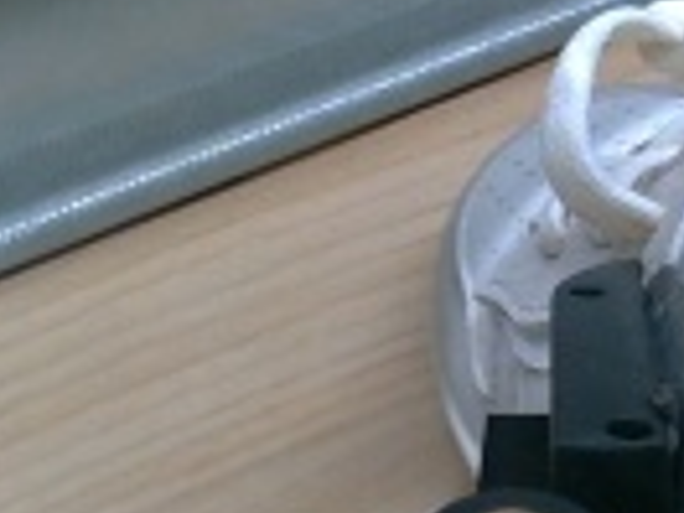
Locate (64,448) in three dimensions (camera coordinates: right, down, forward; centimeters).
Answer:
(-4.5, 3.2, 19.9)

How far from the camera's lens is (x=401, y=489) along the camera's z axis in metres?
0.183

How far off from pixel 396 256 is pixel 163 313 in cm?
4.3

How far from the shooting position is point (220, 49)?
0.260 meters

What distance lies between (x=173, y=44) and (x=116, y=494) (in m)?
0.111

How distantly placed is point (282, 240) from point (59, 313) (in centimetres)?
4.2

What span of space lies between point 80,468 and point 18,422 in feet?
0.052

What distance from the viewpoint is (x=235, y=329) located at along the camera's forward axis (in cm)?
21.0

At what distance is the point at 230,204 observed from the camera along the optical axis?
231 mm

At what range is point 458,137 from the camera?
0.236 meters

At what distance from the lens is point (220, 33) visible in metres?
0.263

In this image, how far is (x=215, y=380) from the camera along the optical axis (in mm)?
203

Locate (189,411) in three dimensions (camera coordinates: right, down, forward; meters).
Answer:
(-0.025, 0.027, 0.200)

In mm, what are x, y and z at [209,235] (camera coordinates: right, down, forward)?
(-24, -4, 226)

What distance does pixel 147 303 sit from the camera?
217mm

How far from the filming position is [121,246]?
0.745ft
